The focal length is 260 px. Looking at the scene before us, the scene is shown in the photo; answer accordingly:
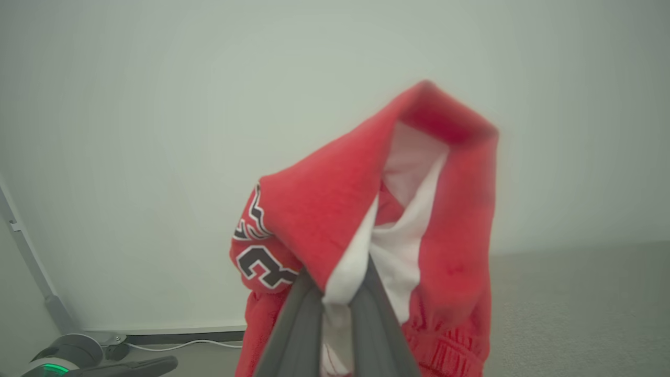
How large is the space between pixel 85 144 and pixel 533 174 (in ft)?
4.013

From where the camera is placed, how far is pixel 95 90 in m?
0.645

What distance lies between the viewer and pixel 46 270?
825 mm

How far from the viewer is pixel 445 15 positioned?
0.563 m

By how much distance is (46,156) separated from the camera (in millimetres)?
700

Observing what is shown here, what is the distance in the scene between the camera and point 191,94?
0.648 m

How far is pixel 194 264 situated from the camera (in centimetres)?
81.8

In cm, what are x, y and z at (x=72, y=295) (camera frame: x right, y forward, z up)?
(-91.9, 86.6, -30.8)

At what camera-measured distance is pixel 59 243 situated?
793 mm

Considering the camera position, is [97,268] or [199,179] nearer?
[199,179]

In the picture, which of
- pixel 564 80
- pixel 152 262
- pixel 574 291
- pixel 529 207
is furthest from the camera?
pixel 152 262

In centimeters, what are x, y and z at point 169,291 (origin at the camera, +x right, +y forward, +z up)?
(-55.4, 85.6, -28.2)

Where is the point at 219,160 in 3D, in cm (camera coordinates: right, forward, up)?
(-31.6, 70.4, 13.0)

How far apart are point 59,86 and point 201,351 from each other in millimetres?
887

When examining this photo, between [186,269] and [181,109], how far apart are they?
1.607 ft

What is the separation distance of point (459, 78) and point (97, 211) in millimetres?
1069

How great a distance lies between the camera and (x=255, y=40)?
60.3 cm

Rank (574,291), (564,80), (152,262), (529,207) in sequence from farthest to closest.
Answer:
(152,262), (529,207), (564,80), (574,291)

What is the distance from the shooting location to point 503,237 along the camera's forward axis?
75.2cm

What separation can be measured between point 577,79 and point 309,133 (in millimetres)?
660

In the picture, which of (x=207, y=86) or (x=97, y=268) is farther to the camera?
(x=97, y=268)

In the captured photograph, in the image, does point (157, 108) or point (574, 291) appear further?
point (157, 108)

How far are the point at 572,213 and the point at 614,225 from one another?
0.539 feet
